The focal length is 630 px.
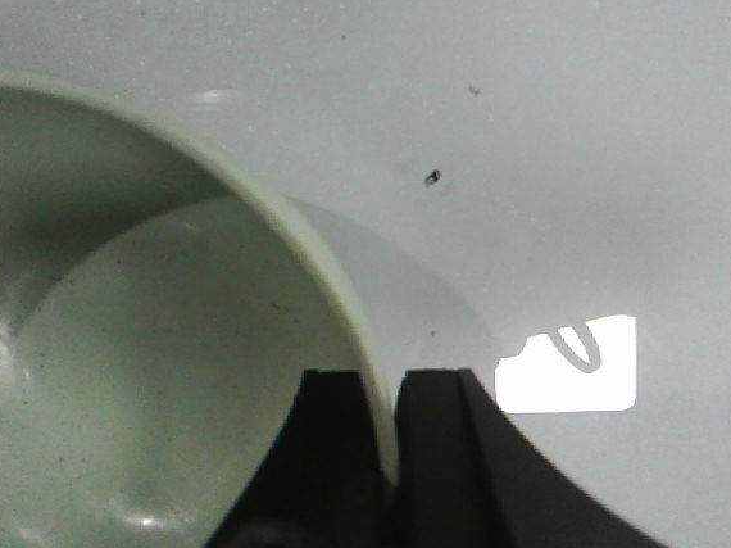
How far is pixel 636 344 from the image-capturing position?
0.516 ft

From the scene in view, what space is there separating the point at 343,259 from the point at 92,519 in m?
0.082

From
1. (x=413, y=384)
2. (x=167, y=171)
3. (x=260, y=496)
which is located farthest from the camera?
(x=167, y=171)

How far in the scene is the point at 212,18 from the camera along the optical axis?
15.0 centimetres

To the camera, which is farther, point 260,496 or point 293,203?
point 293,203

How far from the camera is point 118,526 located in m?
0.147

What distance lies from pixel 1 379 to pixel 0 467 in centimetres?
2.0

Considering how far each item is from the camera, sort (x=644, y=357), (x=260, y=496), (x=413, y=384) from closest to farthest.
(x=260, y=496), (x=413, y=384), (x=644, y=357)

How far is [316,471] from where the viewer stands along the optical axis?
0.083 m

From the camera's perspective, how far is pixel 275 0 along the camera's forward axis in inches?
5.81

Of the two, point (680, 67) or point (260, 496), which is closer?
point (260, 496)

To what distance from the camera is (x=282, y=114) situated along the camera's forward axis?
0.504 feet

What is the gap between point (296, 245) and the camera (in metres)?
0.149

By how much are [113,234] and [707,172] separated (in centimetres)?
13.8

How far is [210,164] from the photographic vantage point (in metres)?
0.145

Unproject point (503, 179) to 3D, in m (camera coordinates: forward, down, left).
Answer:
(0.151, -0.023, -0.033)

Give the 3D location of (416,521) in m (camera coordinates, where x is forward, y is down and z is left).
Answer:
(0.077, 0.030, -0.006)

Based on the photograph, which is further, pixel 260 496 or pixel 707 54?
pixel 707 54

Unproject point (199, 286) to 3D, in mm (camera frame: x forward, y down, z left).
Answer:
(148, 3, 39)

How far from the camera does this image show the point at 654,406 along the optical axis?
160 millimetres

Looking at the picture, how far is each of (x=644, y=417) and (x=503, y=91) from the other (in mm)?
89

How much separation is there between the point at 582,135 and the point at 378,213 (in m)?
0.052

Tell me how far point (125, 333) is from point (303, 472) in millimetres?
84
